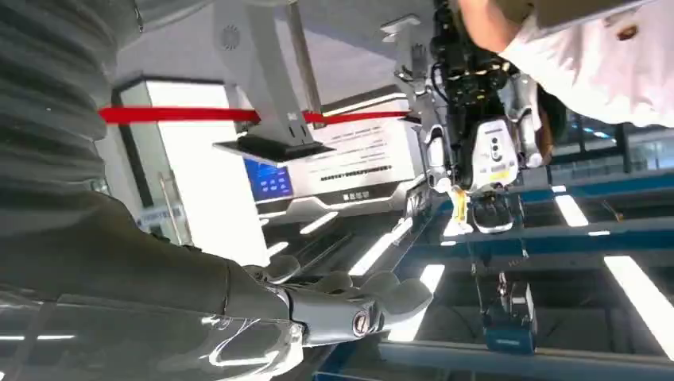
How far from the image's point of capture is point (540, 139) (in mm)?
2131

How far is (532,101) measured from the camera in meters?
2.059
